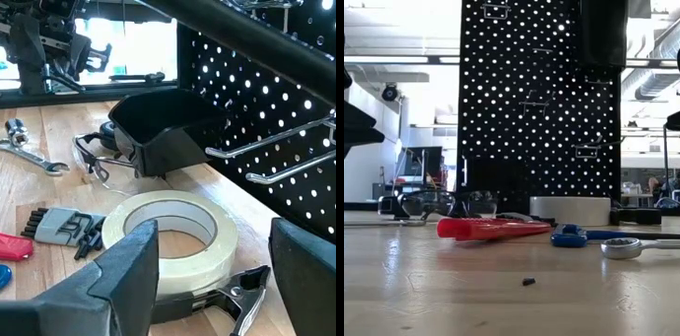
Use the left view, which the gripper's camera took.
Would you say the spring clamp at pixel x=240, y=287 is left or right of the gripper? right
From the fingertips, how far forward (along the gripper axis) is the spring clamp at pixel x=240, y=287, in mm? about 114 mm
